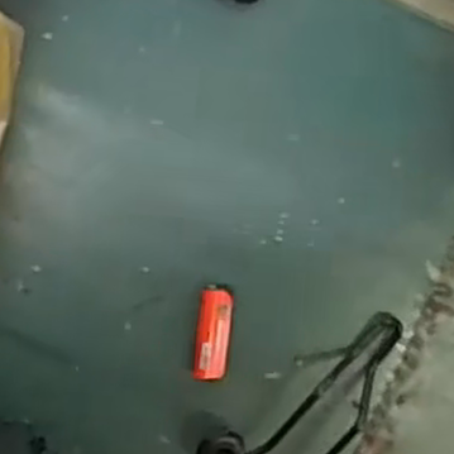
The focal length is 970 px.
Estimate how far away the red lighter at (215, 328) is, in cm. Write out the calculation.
Edge pixels: (218, 286), (208, 382)
Actual size ≈ 7.5 cm
Size in pixels = √((218 - 208)² + (382 - 286)²) = 97 px
Distance from the camera = focal length · actual size / size in pixels = 970 · 7.5 / 97 = 75.0 cm
